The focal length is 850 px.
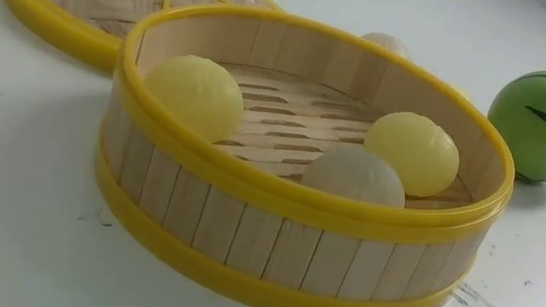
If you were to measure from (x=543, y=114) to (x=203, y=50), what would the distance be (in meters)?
0.229

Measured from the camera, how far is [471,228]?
0.409m

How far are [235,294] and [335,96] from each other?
0.664ft

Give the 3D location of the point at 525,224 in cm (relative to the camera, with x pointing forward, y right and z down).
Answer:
(55.8, 16.6, 4.7)

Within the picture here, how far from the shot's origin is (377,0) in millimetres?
892

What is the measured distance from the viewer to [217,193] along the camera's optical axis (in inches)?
14.85

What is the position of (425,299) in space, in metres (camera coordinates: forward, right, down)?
(0.421, 0.076, 0.073)

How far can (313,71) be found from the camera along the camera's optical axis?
22.14 inches

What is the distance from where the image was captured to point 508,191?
44.3 cm

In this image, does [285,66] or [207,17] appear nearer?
[207,17]

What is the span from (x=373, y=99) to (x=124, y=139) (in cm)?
20.3

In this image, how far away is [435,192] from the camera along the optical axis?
0.473 meters

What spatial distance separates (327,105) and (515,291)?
0.163 meters

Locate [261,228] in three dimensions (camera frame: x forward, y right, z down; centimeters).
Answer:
(37.7, -0.5, 3.4)

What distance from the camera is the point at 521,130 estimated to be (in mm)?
578

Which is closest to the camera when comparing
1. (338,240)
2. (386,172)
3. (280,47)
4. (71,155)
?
(338,240)

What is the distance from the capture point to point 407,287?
406 millimetres

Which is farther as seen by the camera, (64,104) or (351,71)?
(351,71)

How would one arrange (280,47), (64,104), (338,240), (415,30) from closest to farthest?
1. (338,240)
2. (64,104)
3. (280,47)
4. (415,30)

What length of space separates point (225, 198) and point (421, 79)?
210 millimetres

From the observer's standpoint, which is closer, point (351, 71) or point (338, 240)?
point (338, 240)

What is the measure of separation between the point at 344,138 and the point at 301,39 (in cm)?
7.8

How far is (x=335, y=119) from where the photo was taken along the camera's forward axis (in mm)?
533
